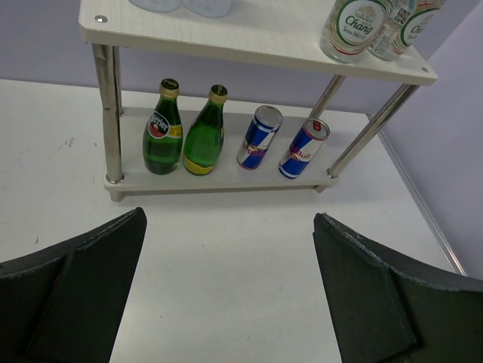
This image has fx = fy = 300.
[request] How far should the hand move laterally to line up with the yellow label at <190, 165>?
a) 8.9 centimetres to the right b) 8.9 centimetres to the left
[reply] b
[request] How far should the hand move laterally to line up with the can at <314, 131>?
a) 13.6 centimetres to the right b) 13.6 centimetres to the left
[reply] a
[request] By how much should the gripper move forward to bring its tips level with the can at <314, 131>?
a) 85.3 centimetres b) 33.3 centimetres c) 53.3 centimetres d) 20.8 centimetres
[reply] b
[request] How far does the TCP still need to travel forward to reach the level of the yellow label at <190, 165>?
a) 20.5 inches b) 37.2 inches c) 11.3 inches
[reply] c
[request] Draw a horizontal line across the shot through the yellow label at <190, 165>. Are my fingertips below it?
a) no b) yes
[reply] b
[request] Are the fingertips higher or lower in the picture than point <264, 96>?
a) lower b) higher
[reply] a
